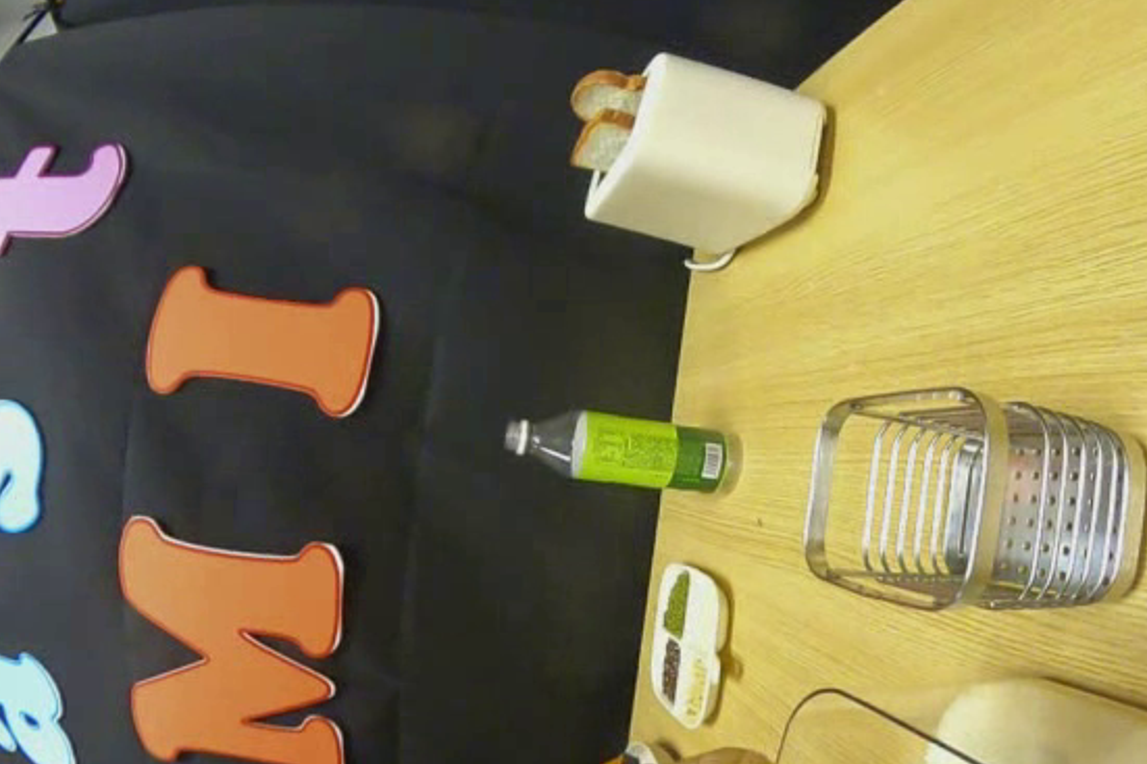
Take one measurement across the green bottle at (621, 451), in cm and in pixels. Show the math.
Actual span ~ 19.0 cm
Endpoints: (504, 434), (722, 466)
Span in pixels = sqrt((722 - 504)**2 + (466 - 434)**2) = 220 px
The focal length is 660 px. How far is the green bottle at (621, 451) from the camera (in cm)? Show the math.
Depth = focal length * actual span / span in pixels = 660 * 19.0 / 220 = 57.0 cm
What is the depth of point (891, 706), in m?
0.345
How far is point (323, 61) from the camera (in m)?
0.664
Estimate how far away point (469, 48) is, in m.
0.730
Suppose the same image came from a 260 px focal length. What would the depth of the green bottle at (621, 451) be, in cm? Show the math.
Depth = focal length * actual span / span in pixels = 260 * 19.0 / 220 = 22.5 cm
